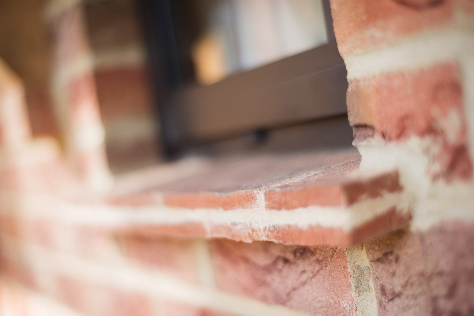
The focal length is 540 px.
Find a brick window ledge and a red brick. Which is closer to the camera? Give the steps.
Brick window ledge: at (260, 200), depth: about 60.2 cm
Red brick: at (332, 189), depth: about 52.7 cm
Compare the depths: 52.7 < 60.2
Closer to the camera: red brick
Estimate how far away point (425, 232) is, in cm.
56.3
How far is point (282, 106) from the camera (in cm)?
80.4
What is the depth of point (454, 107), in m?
0.53
